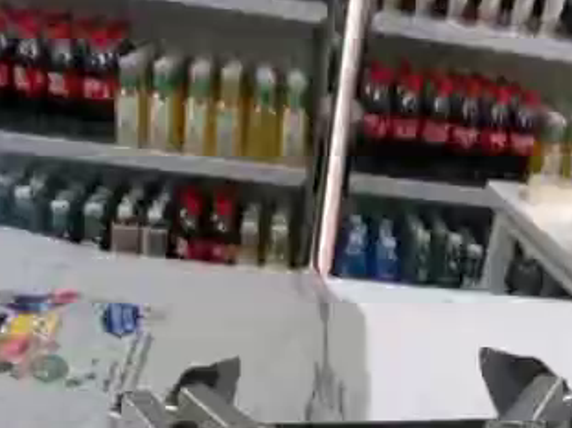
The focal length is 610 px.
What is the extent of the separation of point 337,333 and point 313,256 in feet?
2.606

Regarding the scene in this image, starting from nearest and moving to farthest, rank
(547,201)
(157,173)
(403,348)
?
(403,348) < (547,201) < (157,173)

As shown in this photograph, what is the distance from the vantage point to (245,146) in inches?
55.34

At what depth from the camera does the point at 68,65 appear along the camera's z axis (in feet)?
4.464

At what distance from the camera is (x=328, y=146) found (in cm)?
127.3

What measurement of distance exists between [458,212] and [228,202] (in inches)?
24.16

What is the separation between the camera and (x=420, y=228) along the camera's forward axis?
4.876 feet

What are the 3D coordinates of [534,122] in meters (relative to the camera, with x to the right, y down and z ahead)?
(0.584, -0.216, 1.386)

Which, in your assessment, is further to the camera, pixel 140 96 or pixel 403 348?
pixel 140 96

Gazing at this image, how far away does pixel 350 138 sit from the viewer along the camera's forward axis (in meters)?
1.265

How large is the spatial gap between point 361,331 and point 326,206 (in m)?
0.750

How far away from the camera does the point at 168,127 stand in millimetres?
1388

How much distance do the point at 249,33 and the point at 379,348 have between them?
1275 mm

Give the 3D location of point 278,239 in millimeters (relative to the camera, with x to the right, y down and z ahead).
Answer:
(-14, 62, 1450)

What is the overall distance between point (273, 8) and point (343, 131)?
1.006 feet

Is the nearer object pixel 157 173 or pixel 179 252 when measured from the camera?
pixel 179 252

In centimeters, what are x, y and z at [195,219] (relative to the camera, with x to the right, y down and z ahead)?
(-20.4, 1.4, 144.2)

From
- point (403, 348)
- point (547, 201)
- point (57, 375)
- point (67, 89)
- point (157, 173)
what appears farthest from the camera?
point (157, 173)

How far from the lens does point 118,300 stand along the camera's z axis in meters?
0.575

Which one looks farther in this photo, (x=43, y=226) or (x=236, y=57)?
(x=236, y=57)

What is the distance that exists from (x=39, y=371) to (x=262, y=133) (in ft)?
3.246

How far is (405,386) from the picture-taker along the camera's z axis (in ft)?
1.597

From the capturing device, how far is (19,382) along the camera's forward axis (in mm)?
442
